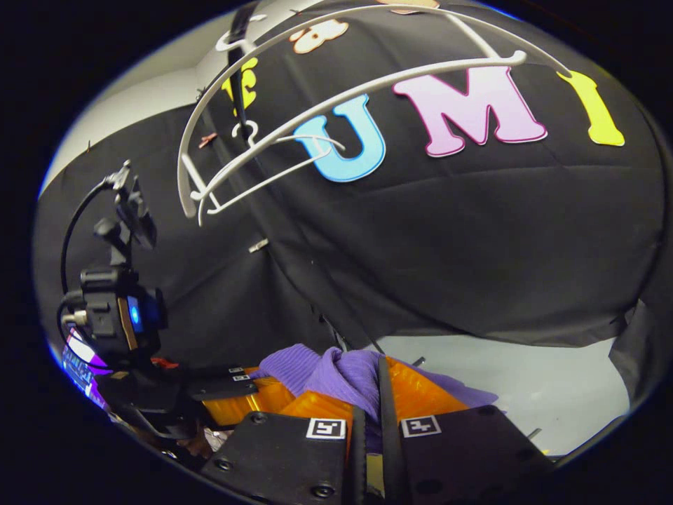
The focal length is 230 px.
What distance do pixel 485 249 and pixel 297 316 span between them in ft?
3.32

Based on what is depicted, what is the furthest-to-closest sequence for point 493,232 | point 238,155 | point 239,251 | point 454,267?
point 239,251 > point 238,155 > point 454,267 > point 493,232

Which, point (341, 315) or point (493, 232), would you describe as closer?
point (493, 232)

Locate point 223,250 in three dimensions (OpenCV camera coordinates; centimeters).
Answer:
(-57.0, -1.7, 102.9)

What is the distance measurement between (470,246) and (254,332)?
3.934 ft

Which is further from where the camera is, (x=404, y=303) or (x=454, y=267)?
(x=404, y=303)

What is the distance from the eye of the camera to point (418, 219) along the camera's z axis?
655 millimetres

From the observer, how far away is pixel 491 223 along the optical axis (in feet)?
1.73

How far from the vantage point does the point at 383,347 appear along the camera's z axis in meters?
1.15

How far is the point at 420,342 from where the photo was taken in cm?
104.4

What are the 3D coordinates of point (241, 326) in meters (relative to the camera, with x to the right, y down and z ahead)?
(-0.560, 0.472, 1.146)

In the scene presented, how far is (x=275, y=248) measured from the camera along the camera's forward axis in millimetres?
1051

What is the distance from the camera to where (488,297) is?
0.68 m

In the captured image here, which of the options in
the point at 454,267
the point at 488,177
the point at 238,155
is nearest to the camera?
the point at 488,177

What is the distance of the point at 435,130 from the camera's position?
0.46 metres

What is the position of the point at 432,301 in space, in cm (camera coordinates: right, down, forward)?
(39.0, 23.0, 83.3)

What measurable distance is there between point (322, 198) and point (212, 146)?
691 millimetres

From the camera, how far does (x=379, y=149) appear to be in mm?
578

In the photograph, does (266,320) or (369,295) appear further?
(266,320)

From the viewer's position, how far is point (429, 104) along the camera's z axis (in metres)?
0.42

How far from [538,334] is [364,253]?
92.6 centimetres

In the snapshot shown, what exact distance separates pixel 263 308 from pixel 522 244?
1.22 m

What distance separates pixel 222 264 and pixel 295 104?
0.89 meters
